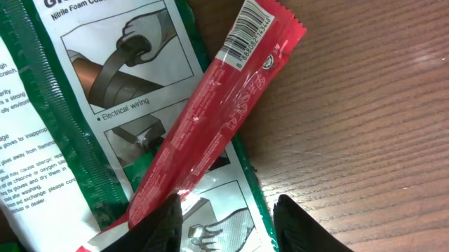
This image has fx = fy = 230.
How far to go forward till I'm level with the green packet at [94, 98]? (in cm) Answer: Approx. 2.9 centimeters.
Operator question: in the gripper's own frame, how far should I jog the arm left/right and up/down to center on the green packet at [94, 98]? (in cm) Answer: 6.0 centimeters left, 3.8 centimeters up.
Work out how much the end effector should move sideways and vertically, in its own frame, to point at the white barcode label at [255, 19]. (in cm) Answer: 1.3 centimeters right, 7.0 centimeters up.
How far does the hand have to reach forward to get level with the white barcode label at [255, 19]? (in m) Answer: Approx. 0.037 meters.
